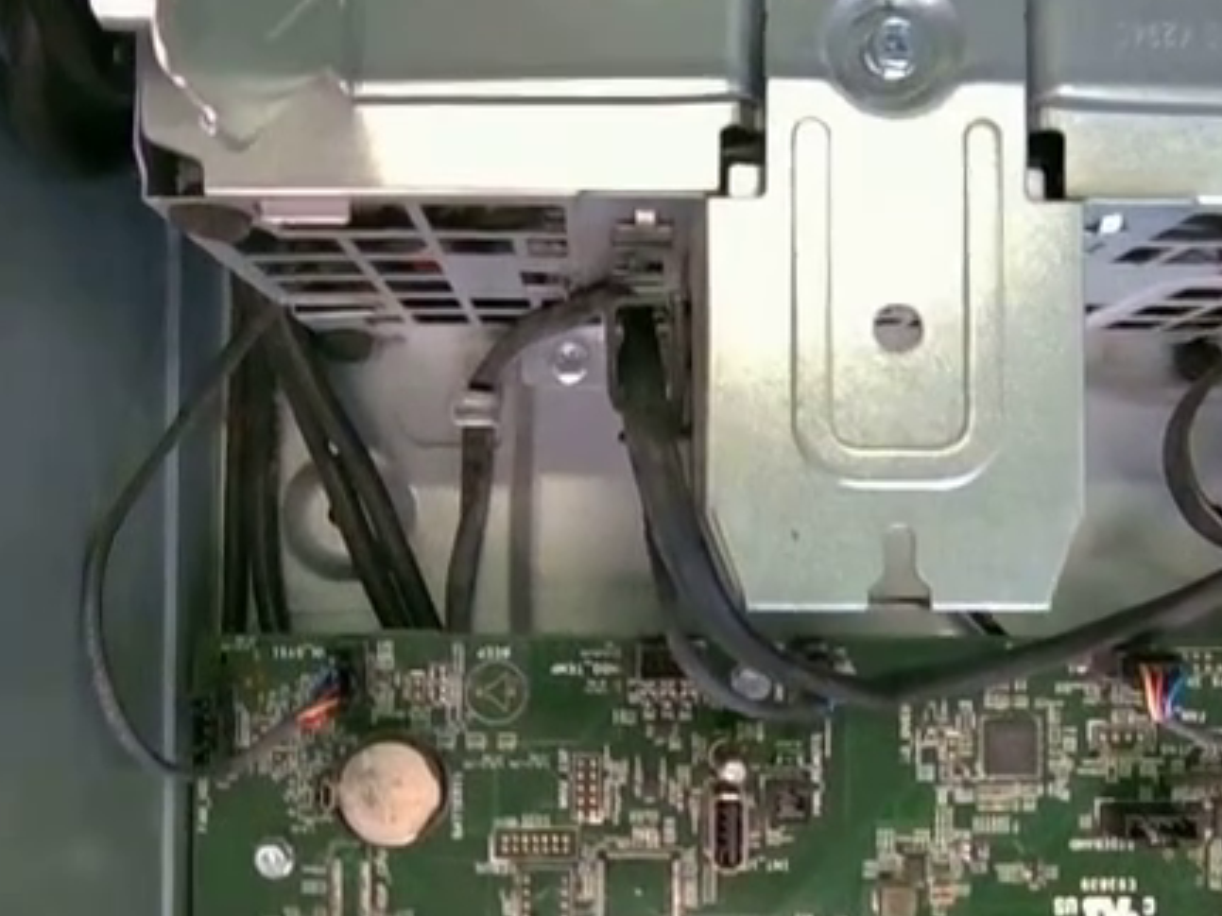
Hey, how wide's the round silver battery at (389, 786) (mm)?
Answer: 22 mm
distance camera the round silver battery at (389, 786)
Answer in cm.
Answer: 21.6 cm
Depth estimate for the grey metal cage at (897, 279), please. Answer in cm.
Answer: 14.2 cm
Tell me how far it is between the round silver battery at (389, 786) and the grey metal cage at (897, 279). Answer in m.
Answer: 0.135 m
